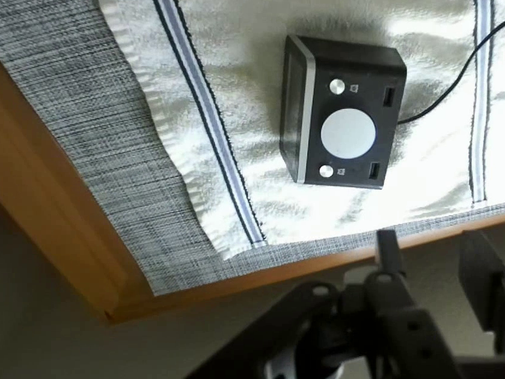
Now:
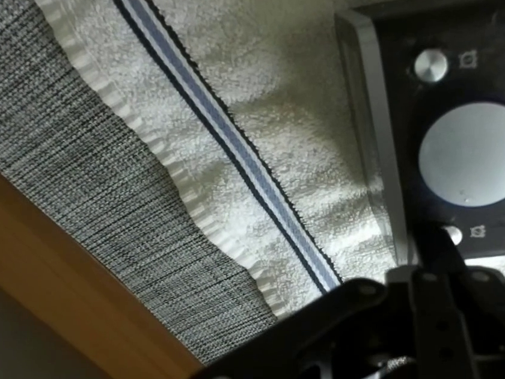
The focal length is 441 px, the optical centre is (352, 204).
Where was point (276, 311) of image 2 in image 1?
[196, 208]
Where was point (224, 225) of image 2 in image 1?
[179, 141]
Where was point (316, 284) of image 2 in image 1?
[229, 193]
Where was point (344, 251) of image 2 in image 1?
[254, 175]
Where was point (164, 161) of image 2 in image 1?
[145, 88]
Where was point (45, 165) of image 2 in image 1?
[43, 67]
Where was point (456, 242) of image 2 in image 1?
[329, 175]
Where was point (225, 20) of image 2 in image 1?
[218, 15]
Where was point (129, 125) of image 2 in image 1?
[127, 58]
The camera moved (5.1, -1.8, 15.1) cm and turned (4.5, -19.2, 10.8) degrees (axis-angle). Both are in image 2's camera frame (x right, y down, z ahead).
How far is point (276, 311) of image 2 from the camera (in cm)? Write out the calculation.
Same point in image 1: (196, 208)
Lens distortion: small
Corrected for the turn = (196, 208) rotated by (-4.5, 19.2, -10.8) degrees = (355, 256)
Shift in x = 355 − 276 = 79 px
Pixels from centre = 355 − 352 = 3 px
Depth = (focal length × move right − pixels from centre × move ahead) / shift = (441 × 5.1 − 3 × 15.1) / 79 = (2249.1 − 45.3) / 79 = 2203.8 / 79 = 27.9 cm
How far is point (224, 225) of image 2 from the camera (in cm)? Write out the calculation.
Same point in image 1: (179, 141)
Lens distortion: small
Corrected for the turn = (179, 141) rotated by (-4.5, 19.2, -10.8) degrees = (330, 197)
Shift in x = 330 − 224 = 106 px
Pixels from centre = 330 − 352 = -22 px
Depth = (focal length × move right − pixels from centre × move ahead) / shift = (441 × 5.1 − (-22) × 15.1) / 106 = (2249.1 − (-332.2)) / 106 = 2581.3 / 106 = 24.4 cm
